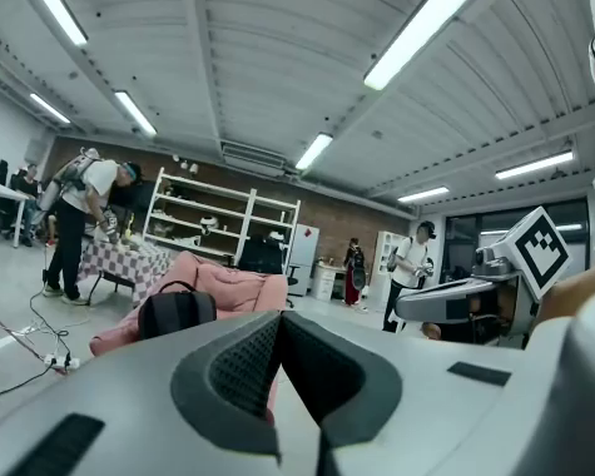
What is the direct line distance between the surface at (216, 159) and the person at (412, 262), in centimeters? 441.6 centimeters.
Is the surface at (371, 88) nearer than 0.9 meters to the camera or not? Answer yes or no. No.
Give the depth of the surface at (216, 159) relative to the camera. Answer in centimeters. 402.1 centimeters.
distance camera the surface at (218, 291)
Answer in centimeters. 93.6 centimeters.
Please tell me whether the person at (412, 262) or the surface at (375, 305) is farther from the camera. The surface at (375, 305).
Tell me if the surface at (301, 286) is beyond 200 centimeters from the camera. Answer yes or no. Yes.
